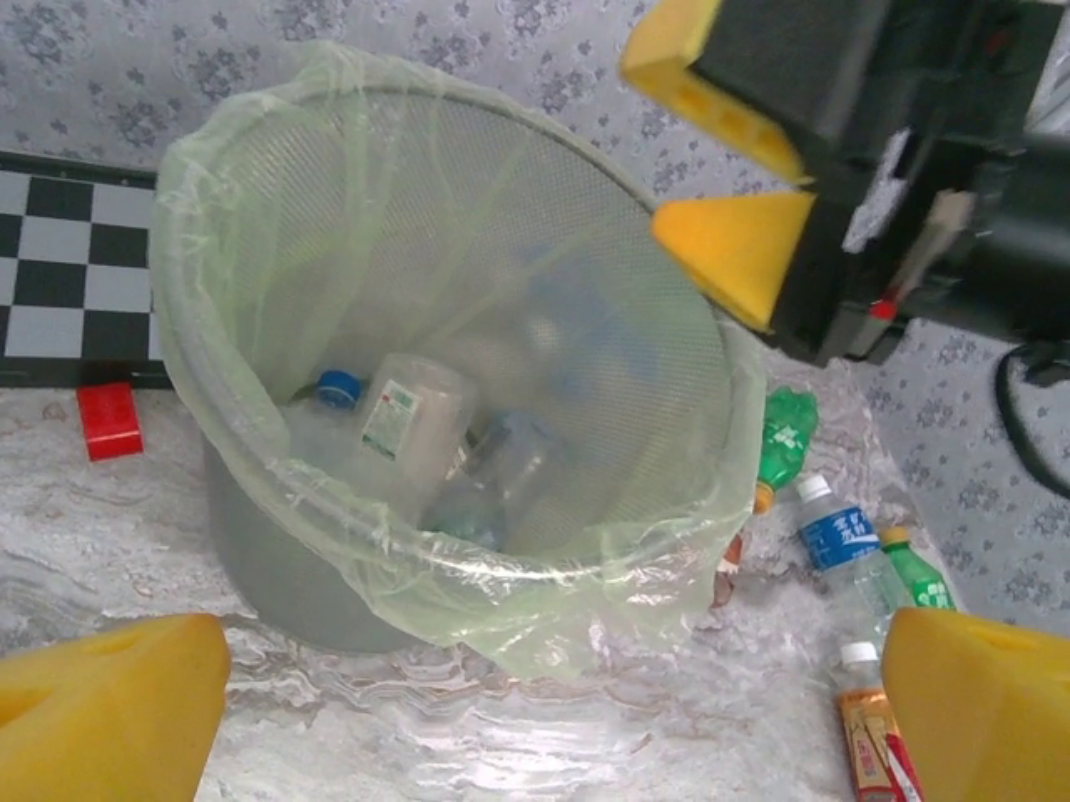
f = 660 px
(1) If this photo were flipped left-to-right, on which side would the small red block seen at 109,418 appear, right or left?
Solution: right
(2) Scanning the image like a line of Arabic text, which would you come to first, the blue-label bottle seen at 838,537 or the small red block seen at 109,418?
Solution: the blue-label bottle
(3) Would the centre of the photo get closer to the bin seen at 216,436 if the bin seen at 216,436 were nudged slightly rightward?
Solution: yes
